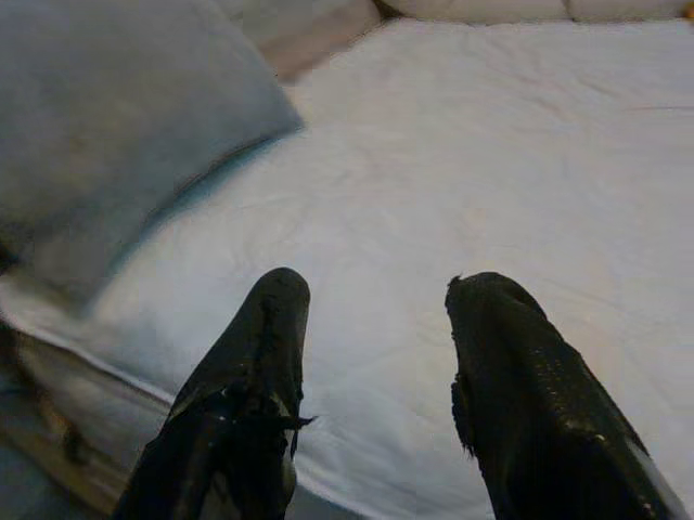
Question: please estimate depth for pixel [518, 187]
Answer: 49.1 cm

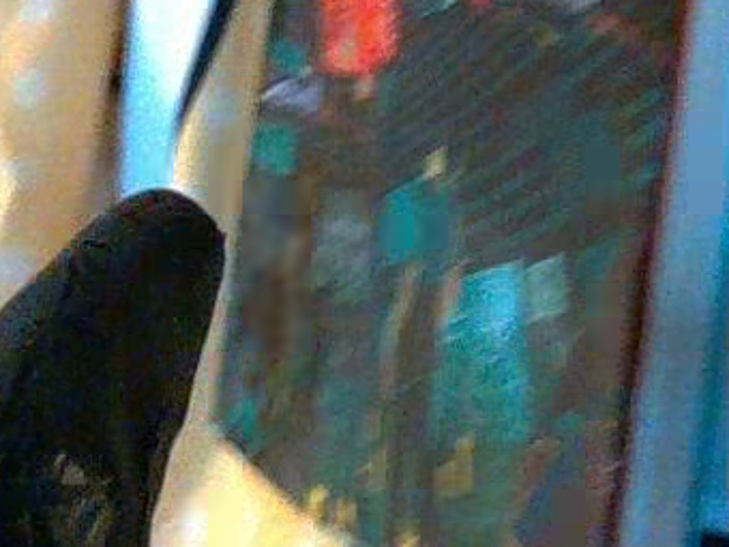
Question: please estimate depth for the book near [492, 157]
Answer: 12.1 cm

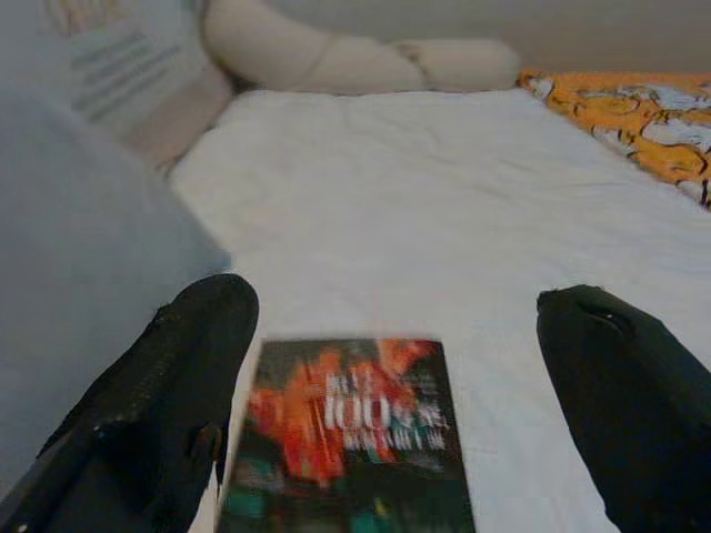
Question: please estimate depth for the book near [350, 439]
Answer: 29.5 cm

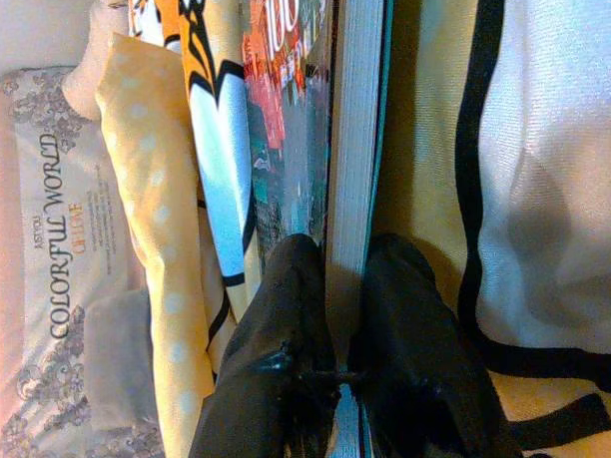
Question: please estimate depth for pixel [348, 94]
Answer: 7.7 cm

